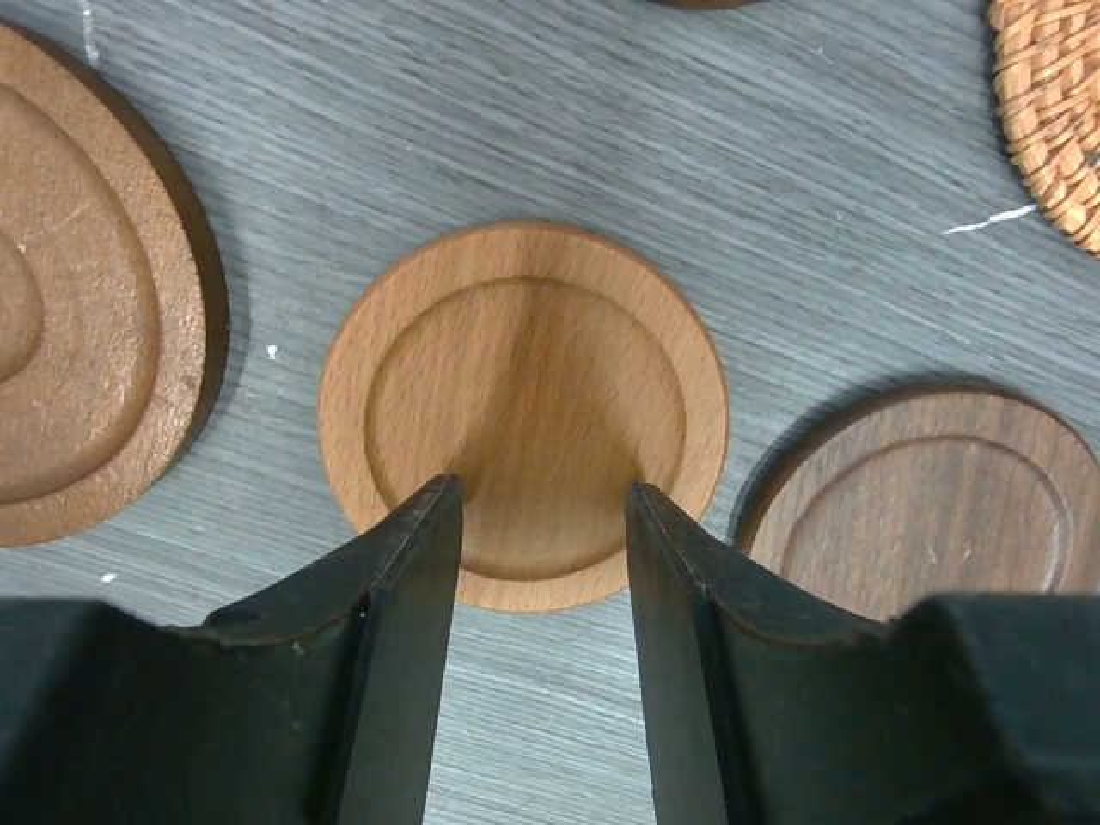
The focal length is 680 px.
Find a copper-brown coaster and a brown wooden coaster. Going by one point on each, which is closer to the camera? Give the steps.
Copper-brown coaster: pixel (934, 490), depth: about 15.5 cm
Brown wooden coaster: pixel (112, 287), depth: about 13.3 cm
Compare the depths: 13.3 < 15.5
Closer: brown wooden coaster
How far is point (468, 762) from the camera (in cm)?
18.4
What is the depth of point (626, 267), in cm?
13.6
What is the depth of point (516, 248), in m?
0.13
